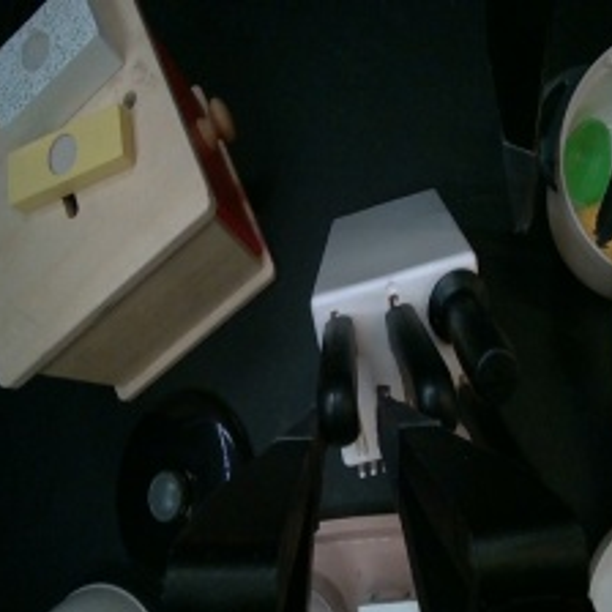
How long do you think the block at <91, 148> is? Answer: Around 0.069 m
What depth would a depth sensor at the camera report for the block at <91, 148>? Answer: Around 0.208 m
